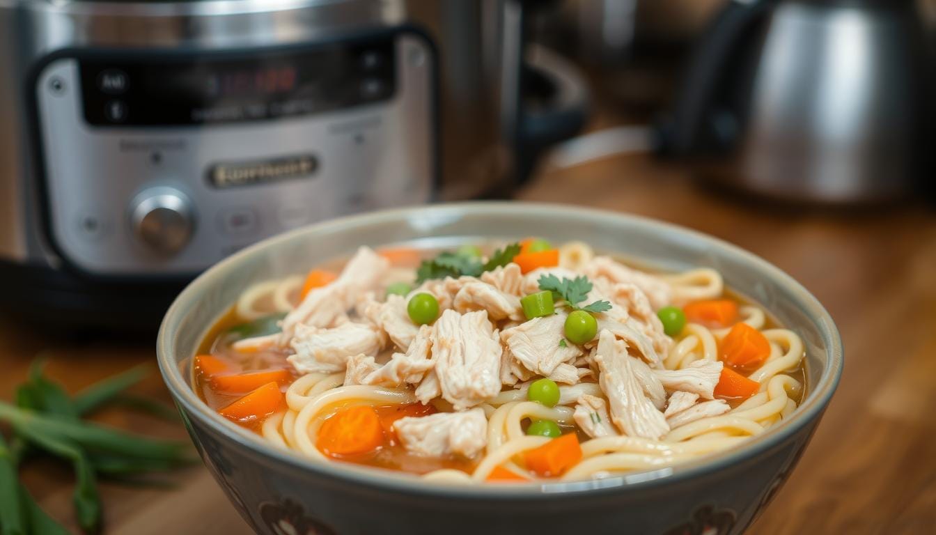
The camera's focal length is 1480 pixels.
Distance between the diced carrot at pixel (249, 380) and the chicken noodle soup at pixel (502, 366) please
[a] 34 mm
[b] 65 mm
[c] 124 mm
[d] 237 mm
b
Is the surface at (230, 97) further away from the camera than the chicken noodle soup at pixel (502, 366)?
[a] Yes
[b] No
a
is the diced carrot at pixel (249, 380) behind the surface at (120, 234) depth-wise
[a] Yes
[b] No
b
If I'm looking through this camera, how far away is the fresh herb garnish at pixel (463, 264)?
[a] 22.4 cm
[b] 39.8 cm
b
